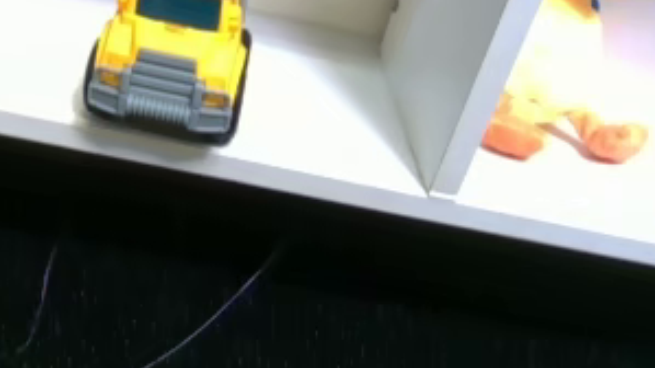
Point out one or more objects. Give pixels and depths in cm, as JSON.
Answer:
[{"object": "yellow toy truck", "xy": [171, 55], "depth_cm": 25.9}]

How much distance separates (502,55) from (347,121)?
3.48 inches

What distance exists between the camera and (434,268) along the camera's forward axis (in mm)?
448

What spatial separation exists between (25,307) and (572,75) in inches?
11.49

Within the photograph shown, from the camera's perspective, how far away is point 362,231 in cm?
43.9

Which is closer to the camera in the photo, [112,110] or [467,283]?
[112,110]

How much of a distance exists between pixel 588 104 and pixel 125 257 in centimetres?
25.5

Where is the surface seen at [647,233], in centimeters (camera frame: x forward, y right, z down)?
(33.0, 13.7, 2.2)

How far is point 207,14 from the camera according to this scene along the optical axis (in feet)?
0.874

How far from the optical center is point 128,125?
0.908ft

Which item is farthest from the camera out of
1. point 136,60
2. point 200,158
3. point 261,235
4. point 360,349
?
point 261,235

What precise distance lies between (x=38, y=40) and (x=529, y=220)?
243 millimetres

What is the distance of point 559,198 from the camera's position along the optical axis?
0.337 m

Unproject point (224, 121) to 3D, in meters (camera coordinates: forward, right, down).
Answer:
(0.271, -0.040, -0.024)

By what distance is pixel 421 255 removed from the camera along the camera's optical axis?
456mm

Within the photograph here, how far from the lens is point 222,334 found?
1.116ft

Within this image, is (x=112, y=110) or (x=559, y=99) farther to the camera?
(x=559, y=99)

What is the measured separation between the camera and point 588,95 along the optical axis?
1.285ft
